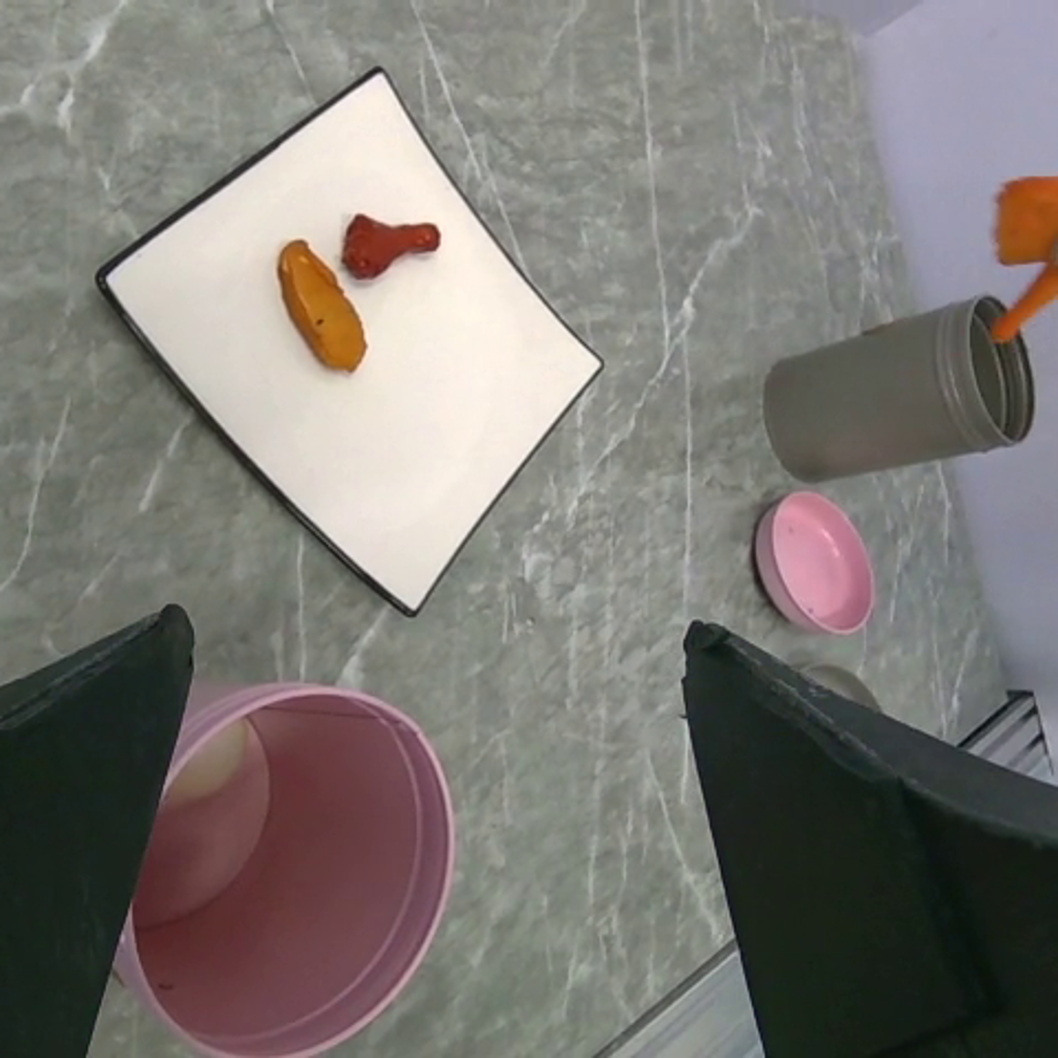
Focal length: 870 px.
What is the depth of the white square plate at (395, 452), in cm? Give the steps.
Real span ≈ 21.4 cm
Edge pixels: (235, 172), (488, 508)
Span in pixels = √((488 - 235)² + (508 - 172)²) = 421 px
Distance = focal length × real span / span in pixels = 870 × 21.4 / 421 = 44.2 cm
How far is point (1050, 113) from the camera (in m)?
0.786
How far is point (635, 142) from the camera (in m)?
0.628
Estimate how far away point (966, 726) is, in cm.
81.7
